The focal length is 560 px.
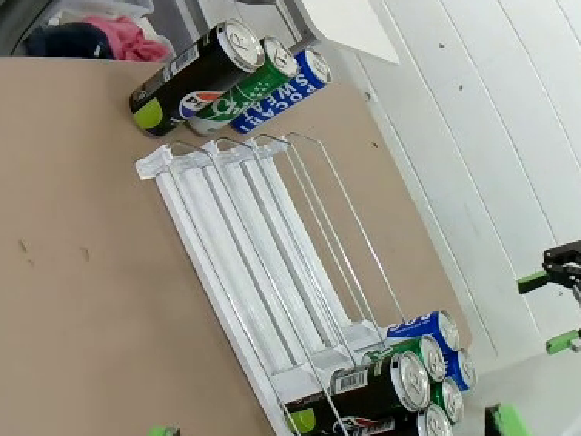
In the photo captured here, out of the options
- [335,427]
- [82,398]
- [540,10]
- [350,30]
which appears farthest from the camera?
[540,10]

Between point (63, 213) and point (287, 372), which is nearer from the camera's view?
point (63, 213)

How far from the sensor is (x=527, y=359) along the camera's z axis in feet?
6.493

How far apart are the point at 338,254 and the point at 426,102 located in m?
1.444

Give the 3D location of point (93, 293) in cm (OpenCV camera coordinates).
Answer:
(-15.6, 5.7, 41.9)

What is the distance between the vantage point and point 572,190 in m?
1.838

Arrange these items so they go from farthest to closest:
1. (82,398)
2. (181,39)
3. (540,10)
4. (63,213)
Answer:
(181,39)
(540,10)
(63,213)
(82,398)

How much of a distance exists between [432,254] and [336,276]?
0.421m

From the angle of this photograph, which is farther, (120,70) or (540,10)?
(540,10)

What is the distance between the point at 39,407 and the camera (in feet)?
1.115

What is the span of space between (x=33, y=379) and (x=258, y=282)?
28.2 centimetres

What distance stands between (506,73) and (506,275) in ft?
2.502

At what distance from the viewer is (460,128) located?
2003 mm

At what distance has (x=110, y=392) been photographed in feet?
1.289

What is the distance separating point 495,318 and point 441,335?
1.615m

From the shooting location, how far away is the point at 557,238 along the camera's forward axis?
6.196 feet

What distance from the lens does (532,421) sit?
196.8 cm

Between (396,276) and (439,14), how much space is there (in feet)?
4.639

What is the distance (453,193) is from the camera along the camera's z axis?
6.756 feet

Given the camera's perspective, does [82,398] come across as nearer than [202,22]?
Yes

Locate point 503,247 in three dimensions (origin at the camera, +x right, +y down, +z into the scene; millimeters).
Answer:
(798, 105, 1995)

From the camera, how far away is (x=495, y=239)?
2.008 m

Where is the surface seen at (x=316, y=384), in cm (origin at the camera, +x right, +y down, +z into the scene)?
(2.3, 15.5, 50.5)
